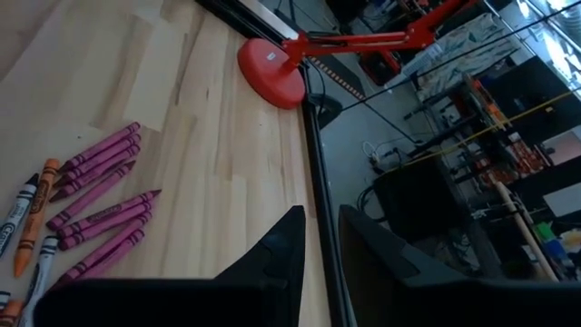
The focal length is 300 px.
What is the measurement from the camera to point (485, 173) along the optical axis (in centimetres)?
274.8

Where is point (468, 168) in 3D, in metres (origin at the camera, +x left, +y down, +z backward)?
(-1.796, 0.035, -2.996)

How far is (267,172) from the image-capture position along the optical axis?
0.431 metres

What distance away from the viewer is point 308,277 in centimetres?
38.8

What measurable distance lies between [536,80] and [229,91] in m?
2.704

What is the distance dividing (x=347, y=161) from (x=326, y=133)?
0.940ft

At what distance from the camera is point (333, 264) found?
41.0 cm

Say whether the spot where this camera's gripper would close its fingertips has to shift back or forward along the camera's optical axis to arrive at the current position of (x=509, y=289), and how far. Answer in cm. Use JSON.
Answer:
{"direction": "back", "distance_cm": 7.4}

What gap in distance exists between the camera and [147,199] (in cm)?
28.1

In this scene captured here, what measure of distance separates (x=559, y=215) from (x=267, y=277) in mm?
2577

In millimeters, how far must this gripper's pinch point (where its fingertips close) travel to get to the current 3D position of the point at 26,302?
217

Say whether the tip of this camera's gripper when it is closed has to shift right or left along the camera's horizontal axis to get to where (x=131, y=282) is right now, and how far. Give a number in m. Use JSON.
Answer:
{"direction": "left", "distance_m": 0.030}

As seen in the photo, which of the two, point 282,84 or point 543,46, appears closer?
point 282,84

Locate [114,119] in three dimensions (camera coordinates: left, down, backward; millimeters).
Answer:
(184, -47, -302)

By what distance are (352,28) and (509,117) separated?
7.505 ft

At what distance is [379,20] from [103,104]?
4232 millimetres

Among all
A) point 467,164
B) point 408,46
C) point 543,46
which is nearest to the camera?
point 408,46

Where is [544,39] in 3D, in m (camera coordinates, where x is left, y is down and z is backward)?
(-3.585, -1.794, -4.170)

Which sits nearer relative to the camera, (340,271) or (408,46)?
(340,271)

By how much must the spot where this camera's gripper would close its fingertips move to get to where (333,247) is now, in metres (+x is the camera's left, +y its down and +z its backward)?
(-0.048, 0.100, -0.316)

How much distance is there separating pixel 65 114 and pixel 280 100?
12.67 inches

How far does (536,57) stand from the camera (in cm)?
232.8

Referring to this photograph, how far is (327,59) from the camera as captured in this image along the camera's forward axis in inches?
124.84

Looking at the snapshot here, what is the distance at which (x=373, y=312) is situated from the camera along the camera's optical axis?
2.71 inches

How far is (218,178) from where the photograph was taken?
36.1 centimetres

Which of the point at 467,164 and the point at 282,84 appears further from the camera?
the point at 467,164

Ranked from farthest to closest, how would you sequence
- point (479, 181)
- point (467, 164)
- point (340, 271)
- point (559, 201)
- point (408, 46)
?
point (467, 164) → point (479, 181) → point (559, 201) → point (408, 46) → point (340, 271)
